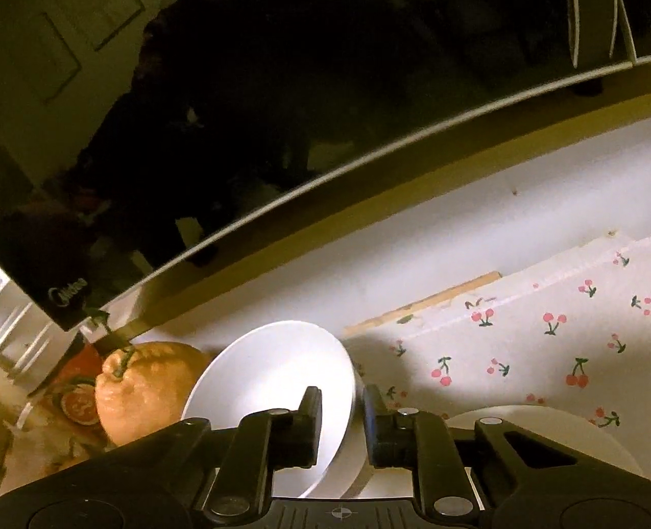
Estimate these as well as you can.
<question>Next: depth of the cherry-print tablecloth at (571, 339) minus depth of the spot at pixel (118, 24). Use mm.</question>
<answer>About 59 millimetres.</answer>
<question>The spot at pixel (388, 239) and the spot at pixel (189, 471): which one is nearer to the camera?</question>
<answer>The spot at pixel (189, 471).</answer>
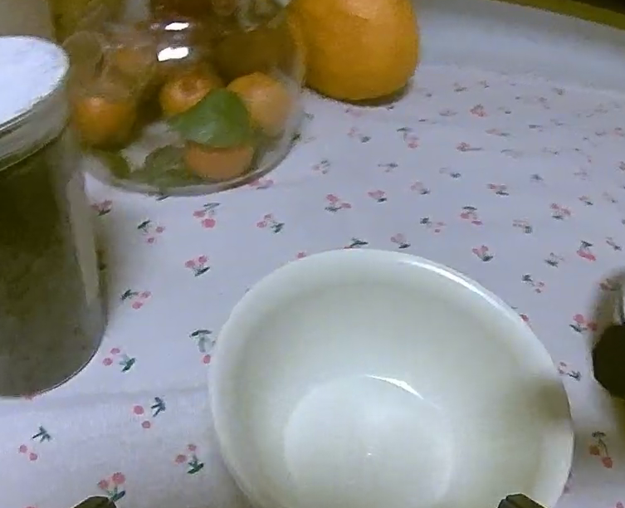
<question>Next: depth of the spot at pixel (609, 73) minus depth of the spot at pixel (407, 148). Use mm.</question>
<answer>About 182 millimetres.</answer>
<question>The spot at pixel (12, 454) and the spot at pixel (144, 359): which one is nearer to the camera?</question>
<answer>The spot at pixel (12, 454).</answer>
